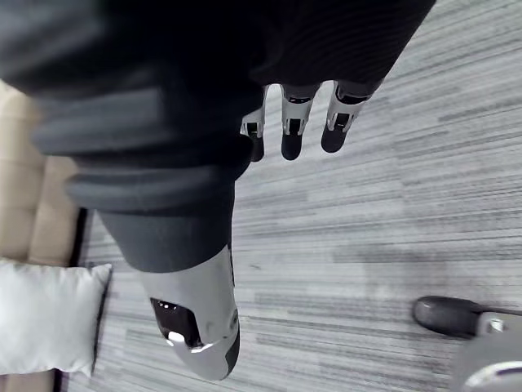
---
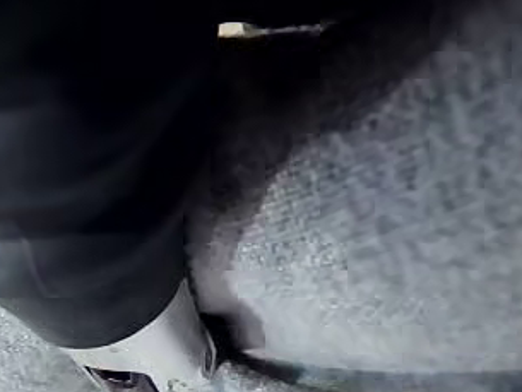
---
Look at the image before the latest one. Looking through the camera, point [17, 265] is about 0.925 m away.
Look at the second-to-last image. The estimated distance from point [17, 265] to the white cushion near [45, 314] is 0.232 m.
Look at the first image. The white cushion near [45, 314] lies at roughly 0.870 m from the camera.
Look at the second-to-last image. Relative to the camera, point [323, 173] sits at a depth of 0.655 m.
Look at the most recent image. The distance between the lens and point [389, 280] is 0.071 m.
